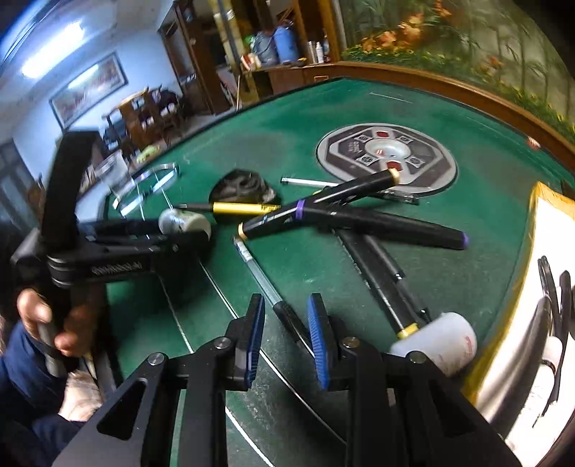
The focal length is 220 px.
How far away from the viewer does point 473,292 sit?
0.12m

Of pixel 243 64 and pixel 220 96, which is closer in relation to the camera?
pixel 243 64

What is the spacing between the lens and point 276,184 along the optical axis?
24.6 centimetres

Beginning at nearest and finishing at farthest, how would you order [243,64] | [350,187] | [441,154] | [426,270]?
[426,270]
[350,187]
[441,154]
[243,64]

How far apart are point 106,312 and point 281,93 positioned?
24.63 inches

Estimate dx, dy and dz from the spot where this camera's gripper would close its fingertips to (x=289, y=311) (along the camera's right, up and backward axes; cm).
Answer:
(0.1, -1.1, -1.6)

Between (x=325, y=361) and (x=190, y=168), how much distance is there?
0.36 m

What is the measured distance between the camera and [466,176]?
196 millimetres

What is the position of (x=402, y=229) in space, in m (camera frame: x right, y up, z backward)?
(0.089, 0.009, -0.154)

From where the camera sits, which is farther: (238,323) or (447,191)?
(447,191)

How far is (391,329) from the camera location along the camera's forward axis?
125mm

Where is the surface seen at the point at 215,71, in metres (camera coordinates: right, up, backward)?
(-1.225, 2.921, -2.810)

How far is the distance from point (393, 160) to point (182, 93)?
4761 mm

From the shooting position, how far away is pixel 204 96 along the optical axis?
3.06 metres

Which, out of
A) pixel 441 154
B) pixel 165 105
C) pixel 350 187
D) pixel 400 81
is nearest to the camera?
pixel 350 187

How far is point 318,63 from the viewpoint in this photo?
1177mm

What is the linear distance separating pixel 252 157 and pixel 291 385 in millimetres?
288

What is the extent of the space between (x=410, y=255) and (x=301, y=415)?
14.0 centimetres

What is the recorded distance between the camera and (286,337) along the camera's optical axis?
0.451 ft

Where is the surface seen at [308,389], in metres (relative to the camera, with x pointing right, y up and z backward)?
(0.014, -0.090, -0.112)

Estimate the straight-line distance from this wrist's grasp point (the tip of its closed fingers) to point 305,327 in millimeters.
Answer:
25

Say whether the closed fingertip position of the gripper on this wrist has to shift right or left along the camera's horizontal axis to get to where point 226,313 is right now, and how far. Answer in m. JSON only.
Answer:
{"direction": "left", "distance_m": 0.047}

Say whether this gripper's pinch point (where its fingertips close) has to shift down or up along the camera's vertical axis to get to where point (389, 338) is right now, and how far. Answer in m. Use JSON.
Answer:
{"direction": "down", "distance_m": 0.026}

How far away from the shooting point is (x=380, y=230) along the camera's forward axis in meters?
0.16

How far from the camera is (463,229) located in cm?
15.6

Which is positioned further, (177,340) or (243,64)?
(243,64)

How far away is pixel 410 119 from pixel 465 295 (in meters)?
0.34
